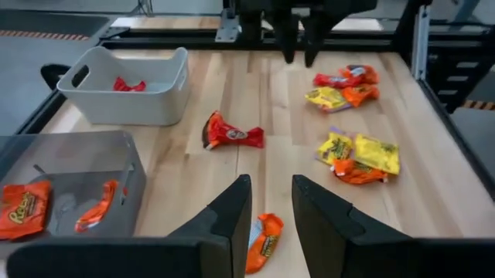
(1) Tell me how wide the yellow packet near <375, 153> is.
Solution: roughly 0.067 meters
